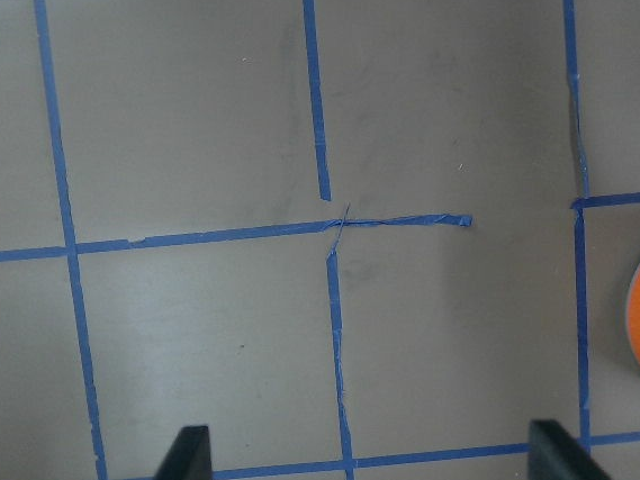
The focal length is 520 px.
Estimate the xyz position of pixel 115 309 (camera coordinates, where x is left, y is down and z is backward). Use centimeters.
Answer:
(19.5, 6.7, -49.9)

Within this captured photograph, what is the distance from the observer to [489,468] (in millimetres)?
515

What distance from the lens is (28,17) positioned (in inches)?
18.59

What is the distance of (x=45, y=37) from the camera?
1.556ft

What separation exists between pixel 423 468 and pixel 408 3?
1.452 feet

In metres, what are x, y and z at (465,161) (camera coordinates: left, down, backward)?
(-0.135, -0.073, -0.485)

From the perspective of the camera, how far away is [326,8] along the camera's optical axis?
47.2 cm

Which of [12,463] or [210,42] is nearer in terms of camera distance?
[210,42]

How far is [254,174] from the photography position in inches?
19.15

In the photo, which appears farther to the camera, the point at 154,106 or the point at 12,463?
the point at 12,463

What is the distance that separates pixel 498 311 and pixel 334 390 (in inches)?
6.93

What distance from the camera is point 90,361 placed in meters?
0.504

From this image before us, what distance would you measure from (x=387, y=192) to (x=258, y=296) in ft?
0.514

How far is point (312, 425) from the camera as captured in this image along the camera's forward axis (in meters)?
0.511

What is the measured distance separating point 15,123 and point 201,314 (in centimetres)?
24.4

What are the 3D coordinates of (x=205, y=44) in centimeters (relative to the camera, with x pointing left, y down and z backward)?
(10.3, -17.7, -47.5)

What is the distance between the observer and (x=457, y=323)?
0.501m

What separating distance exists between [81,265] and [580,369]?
49.1 centimetres

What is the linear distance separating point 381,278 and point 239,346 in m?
0.152

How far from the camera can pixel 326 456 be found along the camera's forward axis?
0.514m
